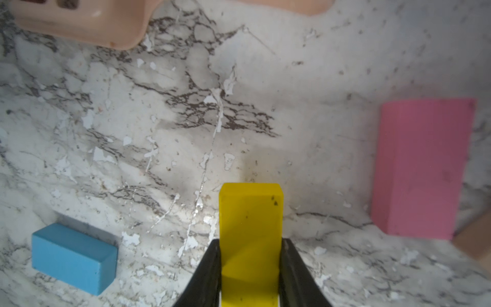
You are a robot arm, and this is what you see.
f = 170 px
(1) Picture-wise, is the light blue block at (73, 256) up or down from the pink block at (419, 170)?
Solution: Down.
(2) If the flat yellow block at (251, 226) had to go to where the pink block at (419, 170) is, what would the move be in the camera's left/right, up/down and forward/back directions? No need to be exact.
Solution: 0.08 m to the right / 0.02 m up / 0.00 m back.
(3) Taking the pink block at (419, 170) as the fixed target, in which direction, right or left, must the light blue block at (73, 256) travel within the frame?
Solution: Right.
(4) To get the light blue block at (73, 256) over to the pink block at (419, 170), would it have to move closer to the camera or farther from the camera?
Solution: Closer.
